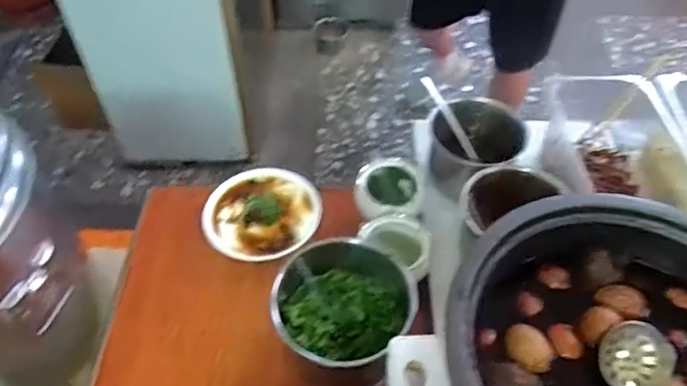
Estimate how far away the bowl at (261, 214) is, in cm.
87.4
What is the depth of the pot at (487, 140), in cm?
93.6
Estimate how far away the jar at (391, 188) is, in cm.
91.6
